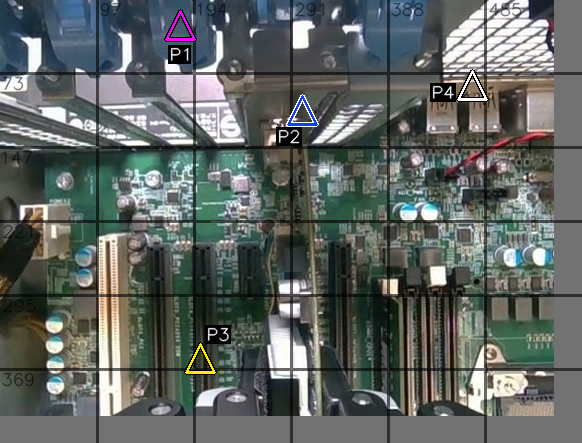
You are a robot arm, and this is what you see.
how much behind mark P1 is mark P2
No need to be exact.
37 mm

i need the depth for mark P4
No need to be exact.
182 mm

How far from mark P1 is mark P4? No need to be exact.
139 mm

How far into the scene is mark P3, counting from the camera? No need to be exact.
208 mm

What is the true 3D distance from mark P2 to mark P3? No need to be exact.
136 mm

